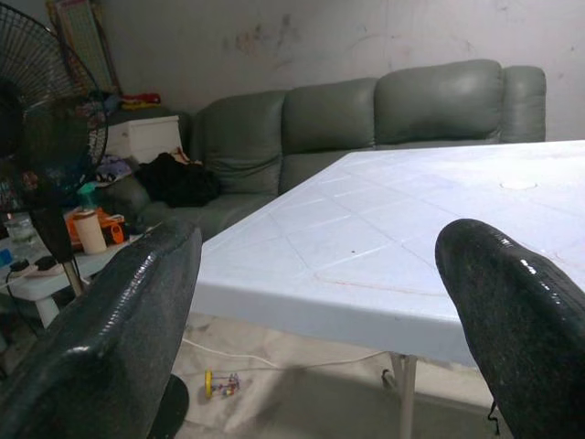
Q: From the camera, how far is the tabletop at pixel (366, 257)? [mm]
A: 380 mm
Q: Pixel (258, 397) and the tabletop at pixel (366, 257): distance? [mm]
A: 927 mm
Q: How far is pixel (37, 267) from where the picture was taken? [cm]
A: 117.2 cm
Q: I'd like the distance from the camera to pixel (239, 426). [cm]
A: 104.2 cm
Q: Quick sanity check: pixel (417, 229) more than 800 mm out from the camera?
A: no
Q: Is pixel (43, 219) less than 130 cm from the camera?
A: yes
